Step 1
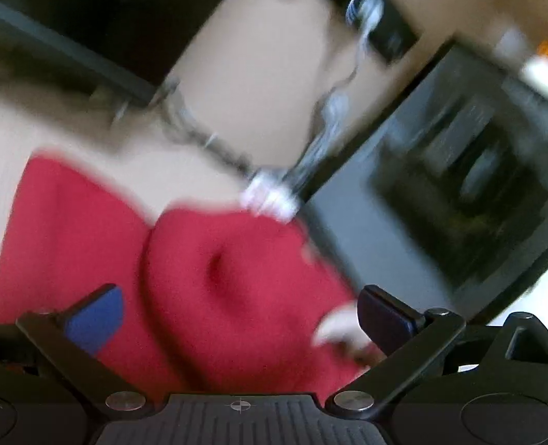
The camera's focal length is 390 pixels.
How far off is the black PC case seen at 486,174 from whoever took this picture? roughly 44 cm
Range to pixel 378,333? roughly 13 cm
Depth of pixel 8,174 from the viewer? roughly 25 cm
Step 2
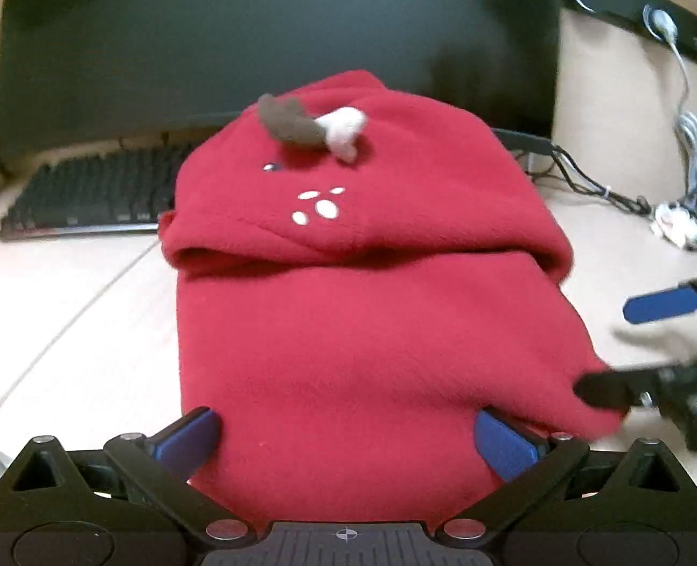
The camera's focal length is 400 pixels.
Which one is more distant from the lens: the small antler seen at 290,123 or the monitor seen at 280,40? the monitor
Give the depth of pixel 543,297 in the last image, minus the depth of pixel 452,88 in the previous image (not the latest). -34 cm
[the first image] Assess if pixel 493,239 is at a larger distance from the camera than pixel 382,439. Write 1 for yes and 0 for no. 1
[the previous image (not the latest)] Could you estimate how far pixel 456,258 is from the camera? roughly 44 cm
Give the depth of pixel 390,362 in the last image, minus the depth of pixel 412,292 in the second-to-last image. -32 cm
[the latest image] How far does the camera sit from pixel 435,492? roughly 11 cm
